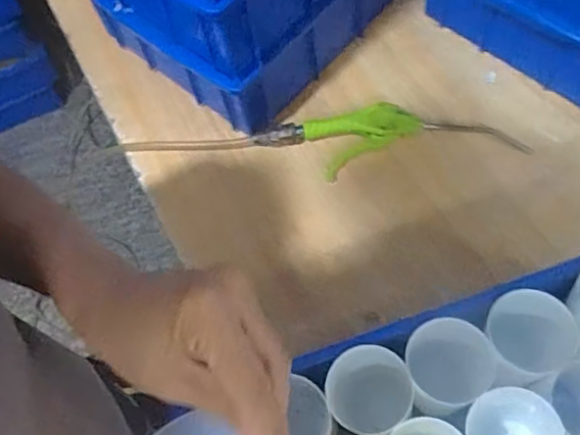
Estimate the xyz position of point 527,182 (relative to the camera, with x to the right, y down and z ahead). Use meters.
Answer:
(0.247, -0.037, 0.595)

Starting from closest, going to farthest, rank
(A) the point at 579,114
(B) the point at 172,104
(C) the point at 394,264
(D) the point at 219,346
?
(D) the point at 219,346 < (C) the point at 394,264 < (A) the point at 579,114 < (B) the point at 172,104

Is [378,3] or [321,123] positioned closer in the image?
[321,123]

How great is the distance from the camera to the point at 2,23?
157.4cm

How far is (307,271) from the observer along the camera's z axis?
0.578 meters

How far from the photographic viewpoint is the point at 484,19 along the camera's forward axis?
61.4cm

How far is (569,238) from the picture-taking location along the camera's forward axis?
1.847ft

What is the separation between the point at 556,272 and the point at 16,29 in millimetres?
1580

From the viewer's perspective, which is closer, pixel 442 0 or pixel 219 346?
pixel 219 346

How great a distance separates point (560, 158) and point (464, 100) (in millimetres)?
119

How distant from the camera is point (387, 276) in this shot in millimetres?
563

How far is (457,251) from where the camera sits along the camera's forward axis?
570 millimetres

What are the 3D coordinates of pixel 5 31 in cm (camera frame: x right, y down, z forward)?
(-78.9, -51.7, 158.5)

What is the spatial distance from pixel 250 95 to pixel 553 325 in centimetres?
35.8

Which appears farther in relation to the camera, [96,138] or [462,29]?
[96,138]

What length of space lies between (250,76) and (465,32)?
0.867 feet

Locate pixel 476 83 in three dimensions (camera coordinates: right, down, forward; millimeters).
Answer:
(212, -153, 650)

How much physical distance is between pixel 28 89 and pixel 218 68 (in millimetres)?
1330

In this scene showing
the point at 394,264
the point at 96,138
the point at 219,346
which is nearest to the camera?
the point at 219,346

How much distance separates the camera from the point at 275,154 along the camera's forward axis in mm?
626

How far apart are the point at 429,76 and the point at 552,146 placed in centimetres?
15.6

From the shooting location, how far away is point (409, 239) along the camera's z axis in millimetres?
577

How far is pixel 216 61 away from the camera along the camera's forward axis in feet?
1.829
